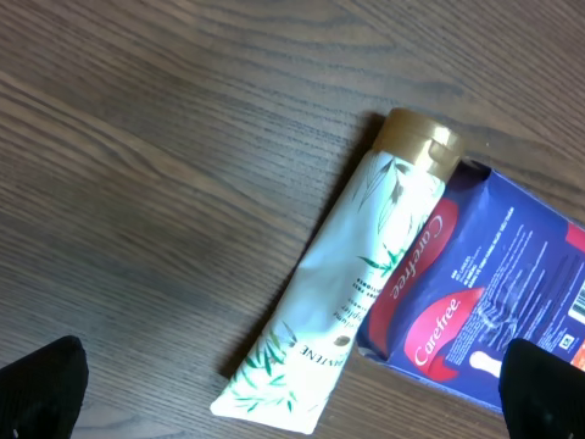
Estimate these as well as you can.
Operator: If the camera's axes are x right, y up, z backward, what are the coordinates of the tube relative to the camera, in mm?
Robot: [-8, -106, -238]
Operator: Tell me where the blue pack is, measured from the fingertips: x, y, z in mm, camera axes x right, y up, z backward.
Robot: [119, 3, -120]
